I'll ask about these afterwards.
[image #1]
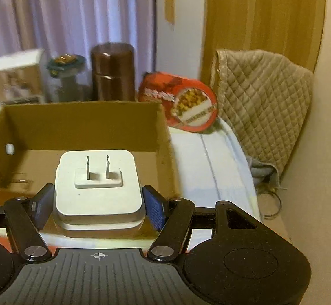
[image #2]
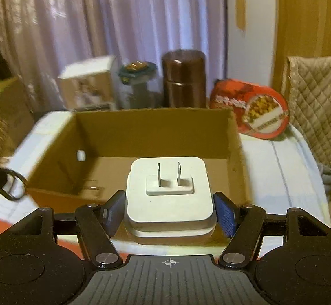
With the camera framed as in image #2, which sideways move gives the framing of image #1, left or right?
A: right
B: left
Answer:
A: right
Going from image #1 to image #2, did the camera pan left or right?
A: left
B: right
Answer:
A: left
